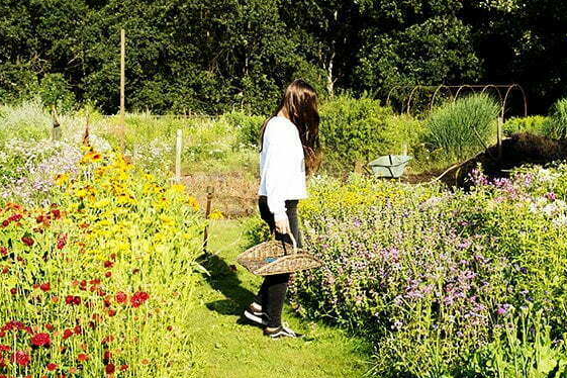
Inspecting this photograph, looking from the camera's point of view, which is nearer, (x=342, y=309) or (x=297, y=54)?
(x=342, y=309)

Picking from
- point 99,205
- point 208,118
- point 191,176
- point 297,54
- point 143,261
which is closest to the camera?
point 143,261

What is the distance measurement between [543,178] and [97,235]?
3.81 meters

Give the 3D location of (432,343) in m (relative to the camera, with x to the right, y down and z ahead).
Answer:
(0.79, 0.82, 3.81)

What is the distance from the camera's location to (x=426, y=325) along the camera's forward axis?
384 cm

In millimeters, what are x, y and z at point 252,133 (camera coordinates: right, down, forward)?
(-708, -1261, 16527)

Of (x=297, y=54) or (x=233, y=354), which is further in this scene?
(x=297, y=54)

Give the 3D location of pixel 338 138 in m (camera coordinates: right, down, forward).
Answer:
(1.00, -0.92, 13.17)

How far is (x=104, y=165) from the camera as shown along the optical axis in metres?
5.76

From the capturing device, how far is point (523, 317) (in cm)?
354

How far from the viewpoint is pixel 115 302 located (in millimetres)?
2809

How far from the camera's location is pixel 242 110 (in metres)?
27.8

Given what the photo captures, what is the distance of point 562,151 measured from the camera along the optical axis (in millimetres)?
9437

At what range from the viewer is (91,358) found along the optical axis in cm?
263

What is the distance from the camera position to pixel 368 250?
16.8 feet

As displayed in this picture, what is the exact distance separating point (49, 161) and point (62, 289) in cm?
428

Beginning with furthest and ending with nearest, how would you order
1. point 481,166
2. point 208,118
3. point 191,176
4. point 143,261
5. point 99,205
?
point 208,118
point 191,176
point 481,166
point 99,205
point 143,261

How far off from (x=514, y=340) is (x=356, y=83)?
977 inches

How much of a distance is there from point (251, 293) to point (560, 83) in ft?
63.0

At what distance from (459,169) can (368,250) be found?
19.0 feet

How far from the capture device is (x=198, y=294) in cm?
546

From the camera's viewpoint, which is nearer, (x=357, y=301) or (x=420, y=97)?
(x=357, y=301)

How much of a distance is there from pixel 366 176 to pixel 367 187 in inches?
149
